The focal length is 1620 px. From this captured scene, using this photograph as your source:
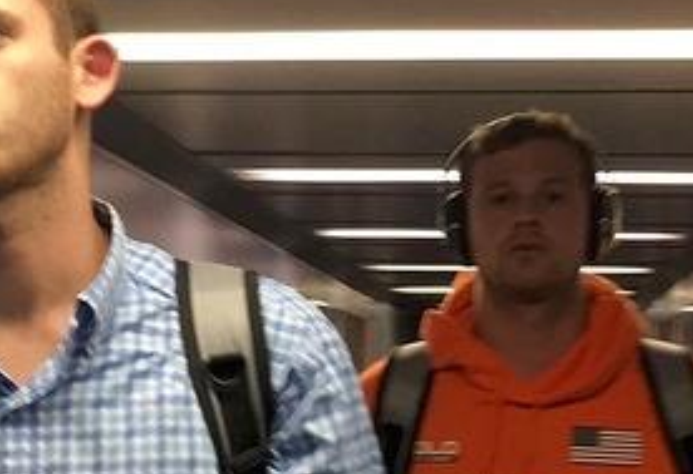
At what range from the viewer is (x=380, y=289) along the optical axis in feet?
45.2

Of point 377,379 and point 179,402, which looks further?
point 377,379

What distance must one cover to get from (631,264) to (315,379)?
1028cm

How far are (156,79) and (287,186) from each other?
2404 mm

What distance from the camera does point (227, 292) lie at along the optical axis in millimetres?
1542

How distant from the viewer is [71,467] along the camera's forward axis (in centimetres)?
143

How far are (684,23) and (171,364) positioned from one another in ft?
7.88

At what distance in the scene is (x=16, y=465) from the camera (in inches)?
56.3

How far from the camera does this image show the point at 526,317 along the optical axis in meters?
2.30

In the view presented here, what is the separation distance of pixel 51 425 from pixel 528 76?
2.95m

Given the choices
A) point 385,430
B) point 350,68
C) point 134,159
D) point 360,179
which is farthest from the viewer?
point 360,179

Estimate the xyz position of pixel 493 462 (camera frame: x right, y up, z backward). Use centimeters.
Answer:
(20, -31, -219)

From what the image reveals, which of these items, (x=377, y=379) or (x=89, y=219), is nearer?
(x=89, y=219)

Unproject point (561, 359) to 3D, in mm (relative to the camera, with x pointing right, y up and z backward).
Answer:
(299, -172, -2269)

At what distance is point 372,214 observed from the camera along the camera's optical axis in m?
7.92

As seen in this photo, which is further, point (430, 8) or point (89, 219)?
point (430, 8)

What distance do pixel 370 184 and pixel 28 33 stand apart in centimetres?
520

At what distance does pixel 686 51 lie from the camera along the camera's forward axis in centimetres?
398

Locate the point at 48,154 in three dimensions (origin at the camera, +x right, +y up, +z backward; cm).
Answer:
(-28, 8, -152)

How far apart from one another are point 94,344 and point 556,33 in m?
2.43

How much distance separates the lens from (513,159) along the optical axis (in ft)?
7.76

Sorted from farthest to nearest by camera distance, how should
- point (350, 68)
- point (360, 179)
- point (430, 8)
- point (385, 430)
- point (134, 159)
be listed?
point (360, 179), point (134, 159), point (350, 68), point (430, 8), point (385, 430)

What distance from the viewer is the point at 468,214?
2461mm
